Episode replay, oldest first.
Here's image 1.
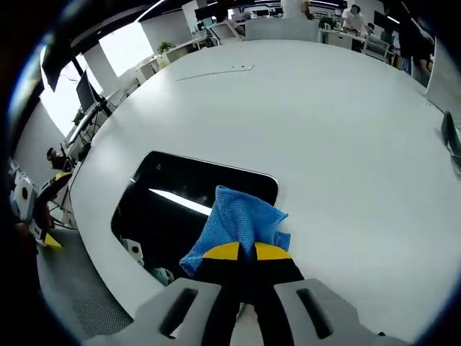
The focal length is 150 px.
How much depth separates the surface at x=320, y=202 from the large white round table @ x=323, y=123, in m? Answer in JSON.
{"value_m": 0.055}
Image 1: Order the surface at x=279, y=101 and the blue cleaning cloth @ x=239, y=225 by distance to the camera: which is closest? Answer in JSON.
{"value": "blue cleaning cloth @ x=239, y=225"}
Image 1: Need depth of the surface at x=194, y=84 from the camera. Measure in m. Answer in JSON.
{"value_m": 0.376}
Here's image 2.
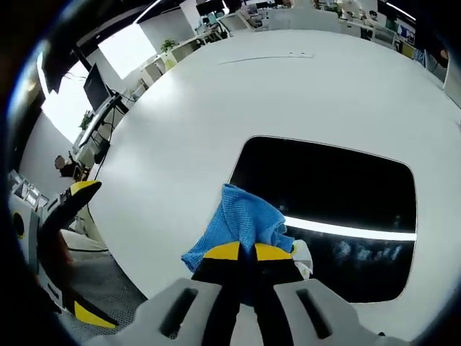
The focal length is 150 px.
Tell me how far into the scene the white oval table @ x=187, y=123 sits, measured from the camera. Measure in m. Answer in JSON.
{"value_m": 0.270}
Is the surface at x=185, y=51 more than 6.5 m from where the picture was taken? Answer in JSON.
{"value": false}
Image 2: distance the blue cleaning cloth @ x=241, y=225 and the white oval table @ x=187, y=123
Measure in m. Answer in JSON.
{"value_m": 0.234}
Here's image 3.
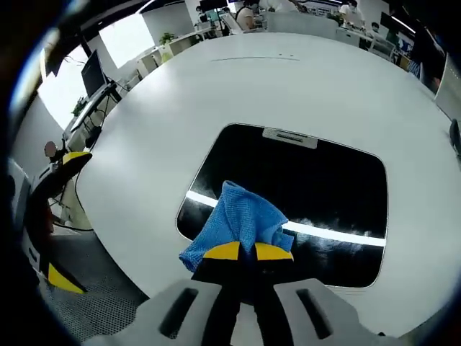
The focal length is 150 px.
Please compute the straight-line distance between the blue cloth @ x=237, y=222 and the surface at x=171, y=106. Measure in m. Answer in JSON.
{"value_m": 0.307}
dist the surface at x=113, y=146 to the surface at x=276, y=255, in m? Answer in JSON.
{"value_m": 0.430}
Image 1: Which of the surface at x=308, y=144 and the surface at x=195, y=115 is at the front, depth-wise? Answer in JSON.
{"value": "surface at x=308, y=144"}
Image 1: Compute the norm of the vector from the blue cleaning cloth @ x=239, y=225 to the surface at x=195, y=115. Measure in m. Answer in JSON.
{"value_m": 0.237}
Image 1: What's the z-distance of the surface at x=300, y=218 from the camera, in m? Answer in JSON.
{"value_m": 0.136}
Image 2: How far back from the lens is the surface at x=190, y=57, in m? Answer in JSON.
{"value_m": 0.695}
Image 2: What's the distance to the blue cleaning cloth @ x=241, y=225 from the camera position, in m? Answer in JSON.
{"value_m": 0.111}
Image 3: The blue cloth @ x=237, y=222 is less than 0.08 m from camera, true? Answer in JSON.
{"value": false}
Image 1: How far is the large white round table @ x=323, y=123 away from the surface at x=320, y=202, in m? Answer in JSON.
{"value_m": 0.127}
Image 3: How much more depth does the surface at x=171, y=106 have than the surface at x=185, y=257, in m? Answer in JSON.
{"value_m": 0.189}
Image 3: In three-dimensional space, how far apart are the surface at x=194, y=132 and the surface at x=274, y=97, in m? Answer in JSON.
{"value_m": 0.150}
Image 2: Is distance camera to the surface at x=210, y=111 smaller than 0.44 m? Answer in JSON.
{"value": true}
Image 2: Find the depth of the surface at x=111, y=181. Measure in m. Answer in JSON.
{"value_m": 0.289}
